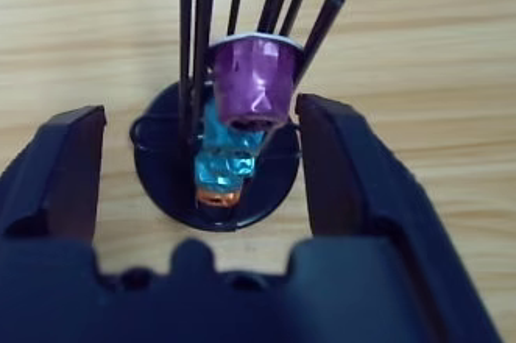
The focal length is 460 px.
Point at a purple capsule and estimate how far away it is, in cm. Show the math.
Location: (251, 77)
Opposite edges: (212, 81), (296, 81)
Apparent size = 296 - 212 = 84 px
Actual size: about 2.8 cm
Distance from the camera = focal length * actual size / apparent size = 460 * 2.8 / 84 = 15.3 cm
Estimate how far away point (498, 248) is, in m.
0.297
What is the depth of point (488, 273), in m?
0.292
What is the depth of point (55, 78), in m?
0.331
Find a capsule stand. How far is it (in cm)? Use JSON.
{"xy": [166, 156], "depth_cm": 30.1}
